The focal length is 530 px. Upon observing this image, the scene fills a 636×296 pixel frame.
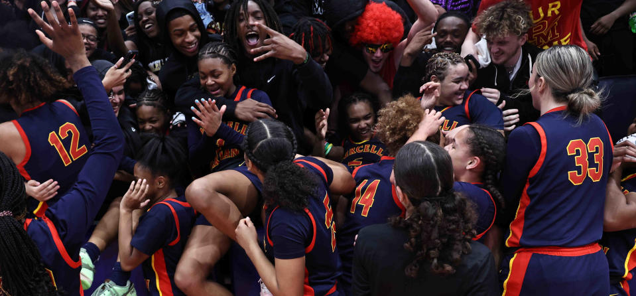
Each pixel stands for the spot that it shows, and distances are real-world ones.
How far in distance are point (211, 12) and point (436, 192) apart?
359 cm

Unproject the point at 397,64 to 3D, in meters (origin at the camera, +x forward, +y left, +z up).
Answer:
(4.90, -0.74, 0.77)

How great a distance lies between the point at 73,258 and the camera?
260 cm

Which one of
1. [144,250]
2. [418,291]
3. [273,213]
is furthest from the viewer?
[144,250]

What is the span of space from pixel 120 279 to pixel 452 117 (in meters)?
2.62

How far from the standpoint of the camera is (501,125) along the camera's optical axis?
12.3 feet

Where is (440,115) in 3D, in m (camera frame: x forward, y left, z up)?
(3.67, -0.86, 0.22)

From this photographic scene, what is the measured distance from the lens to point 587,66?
2.98 meters

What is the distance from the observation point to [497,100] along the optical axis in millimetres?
3914

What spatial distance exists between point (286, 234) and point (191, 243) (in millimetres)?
998

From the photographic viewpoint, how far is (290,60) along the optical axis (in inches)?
163

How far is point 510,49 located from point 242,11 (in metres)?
2.14

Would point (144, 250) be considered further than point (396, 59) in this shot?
No

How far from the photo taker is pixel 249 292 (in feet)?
11.3

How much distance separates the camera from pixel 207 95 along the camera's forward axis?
400 cm

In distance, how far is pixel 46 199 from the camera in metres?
3.19

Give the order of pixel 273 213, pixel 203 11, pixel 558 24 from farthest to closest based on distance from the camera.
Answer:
pixel 203 11 > pixel 558 24 > pixel 273 213

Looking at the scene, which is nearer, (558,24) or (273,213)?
(273,213)

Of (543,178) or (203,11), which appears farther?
(203,11)

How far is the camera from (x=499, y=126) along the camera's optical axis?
3.72 meters

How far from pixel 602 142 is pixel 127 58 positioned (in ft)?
11.0

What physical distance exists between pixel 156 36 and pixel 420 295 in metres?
3.94

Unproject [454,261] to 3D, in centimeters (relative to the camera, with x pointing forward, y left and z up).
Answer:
(222, -58, -48)
